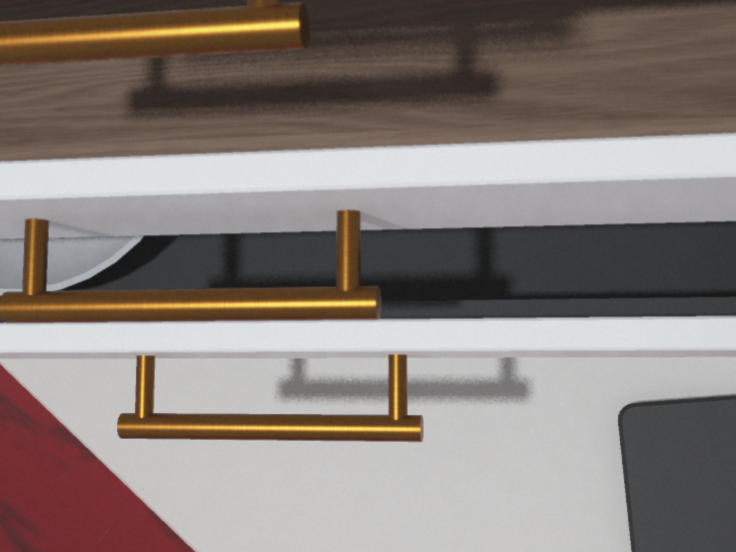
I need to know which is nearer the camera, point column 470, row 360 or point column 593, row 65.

Point column 593, row 65.

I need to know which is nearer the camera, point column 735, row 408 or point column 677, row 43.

Point column 677, row 43.

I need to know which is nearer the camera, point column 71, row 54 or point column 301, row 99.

Point column 71, row 54.

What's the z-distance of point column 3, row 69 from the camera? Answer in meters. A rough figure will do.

0.43 m.

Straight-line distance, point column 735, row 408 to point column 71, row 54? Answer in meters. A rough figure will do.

0.41 m.

